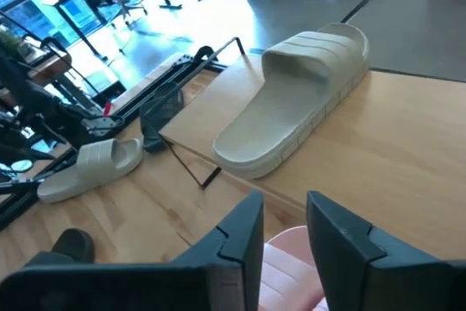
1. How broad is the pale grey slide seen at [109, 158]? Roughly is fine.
Approximately 9 centimetres.
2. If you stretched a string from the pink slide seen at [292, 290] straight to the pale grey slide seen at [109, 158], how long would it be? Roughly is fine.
Looks like 48 centimetres.
